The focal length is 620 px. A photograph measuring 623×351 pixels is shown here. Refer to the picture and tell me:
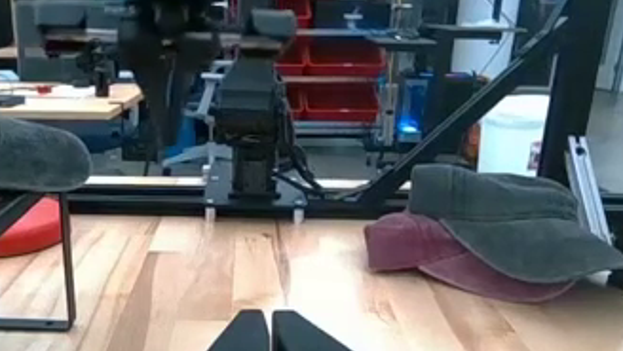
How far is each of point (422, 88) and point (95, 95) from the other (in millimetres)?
3034

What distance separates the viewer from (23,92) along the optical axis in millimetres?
2233

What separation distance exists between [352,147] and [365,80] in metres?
0.503

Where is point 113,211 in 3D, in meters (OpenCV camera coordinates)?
(-0.252, 0.045, 0.753)

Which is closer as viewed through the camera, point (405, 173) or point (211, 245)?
point (211, 245)

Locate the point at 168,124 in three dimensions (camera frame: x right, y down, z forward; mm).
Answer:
(-104, -37, 438)

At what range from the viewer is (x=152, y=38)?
0.423 meters

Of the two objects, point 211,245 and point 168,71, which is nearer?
point 168,71

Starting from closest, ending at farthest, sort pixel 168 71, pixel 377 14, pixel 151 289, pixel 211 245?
pixel 168 71 → pixel 151 289 → pixel 211 245 → pixel 377 14

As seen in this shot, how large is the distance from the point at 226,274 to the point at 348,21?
4.340m

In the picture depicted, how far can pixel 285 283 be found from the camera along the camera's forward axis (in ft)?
1.913

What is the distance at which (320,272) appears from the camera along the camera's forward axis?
61.4cm

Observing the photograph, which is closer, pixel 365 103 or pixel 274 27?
pixel 274 27

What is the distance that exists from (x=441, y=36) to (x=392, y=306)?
3986 mm

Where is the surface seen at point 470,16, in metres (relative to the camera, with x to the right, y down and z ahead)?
(1.039, -1.060, 4.462)

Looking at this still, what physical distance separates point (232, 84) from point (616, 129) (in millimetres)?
4614

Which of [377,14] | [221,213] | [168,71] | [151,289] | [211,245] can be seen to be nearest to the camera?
[168,71]

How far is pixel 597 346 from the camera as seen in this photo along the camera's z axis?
19.95 inches

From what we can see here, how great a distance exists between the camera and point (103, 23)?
431 mm

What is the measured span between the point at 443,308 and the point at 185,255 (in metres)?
0.263

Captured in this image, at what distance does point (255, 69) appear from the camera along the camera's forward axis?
2.353 feet

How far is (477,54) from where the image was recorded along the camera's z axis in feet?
14.241

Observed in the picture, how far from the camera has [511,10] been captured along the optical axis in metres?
4.644
